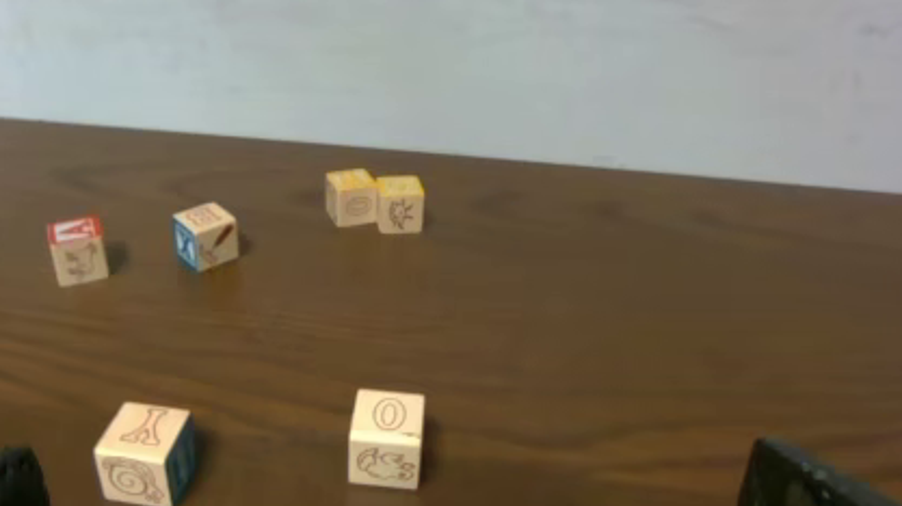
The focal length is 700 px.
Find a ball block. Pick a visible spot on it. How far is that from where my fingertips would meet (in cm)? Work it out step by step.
Where the fingertips would meet: pixel (377, 503), depth ≈ 9.5 cm
Ball block: pixel (148, 450), depth ≈ 27.7 cm
Ahead = object depth - fingertip depth = 27.7 - 9.5 = 18.2 cm
Right of the fingertips ≈ -9.1 cm
Down from the fingertips ≈ 4.6 cm
Straight-line distance = √(ahead² + right² + down²) = √(18.2² + (-9.1)² + 4.6²) = 20.9 cm
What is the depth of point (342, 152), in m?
0.605
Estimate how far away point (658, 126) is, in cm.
56.4
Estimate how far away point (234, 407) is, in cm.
34.0
